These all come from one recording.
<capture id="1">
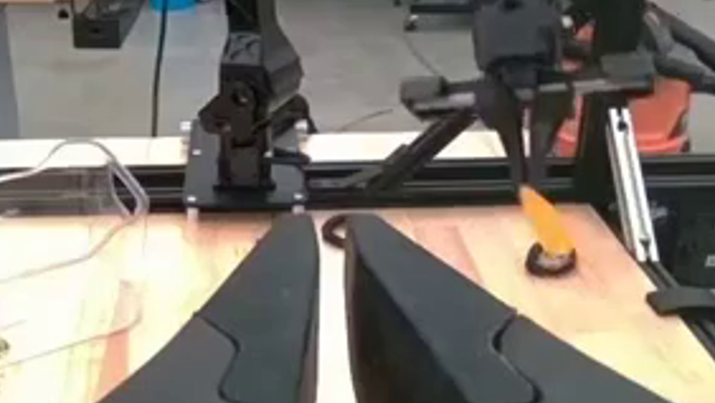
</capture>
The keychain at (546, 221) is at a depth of 73.9cm.
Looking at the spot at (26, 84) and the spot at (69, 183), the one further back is the spot at (26, 84).
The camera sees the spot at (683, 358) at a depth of 68.5cm.
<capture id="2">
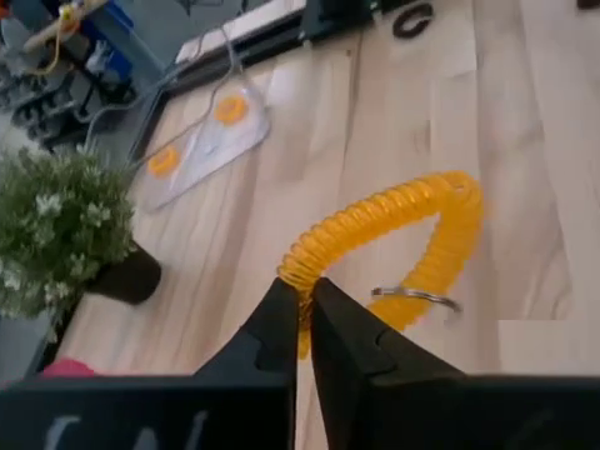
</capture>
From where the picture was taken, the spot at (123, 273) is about 44.3cm away.
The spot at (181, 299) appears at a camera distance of 46.0cm.
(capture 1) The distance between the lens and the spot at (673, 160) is 94.7cm.
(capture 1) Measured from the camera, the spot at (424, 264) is 8.9cm away.
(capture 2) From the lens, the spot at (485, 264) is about 32.4cm away.
